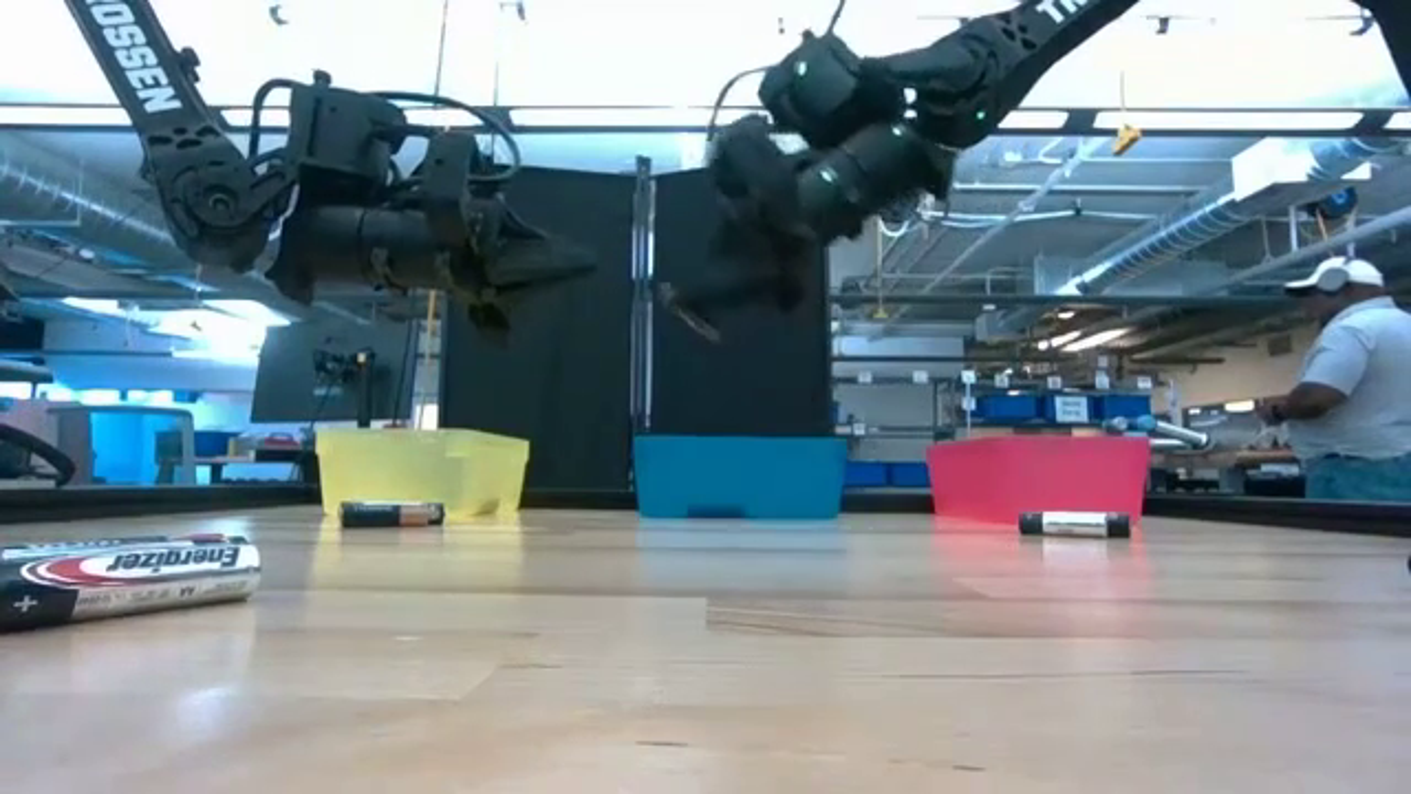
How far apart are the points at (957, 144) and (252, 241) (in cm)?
48.3
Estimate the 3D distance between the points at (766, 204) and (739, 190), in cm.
12.1
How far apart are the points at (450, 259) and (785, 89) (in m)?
0.27
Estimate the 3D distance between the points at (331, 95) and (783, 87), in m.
0.32
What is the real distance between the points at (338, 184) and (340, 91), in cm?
6.3
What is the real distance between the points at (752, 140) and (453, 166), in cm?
18.0
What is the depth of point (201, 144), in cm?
44.5
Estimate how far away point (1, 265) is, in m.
0.42
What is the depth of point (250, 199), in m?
0.45
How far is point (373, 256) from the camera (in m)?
0.48
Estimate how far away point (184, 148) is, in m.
0.44
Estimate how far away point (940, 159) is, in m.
0.49
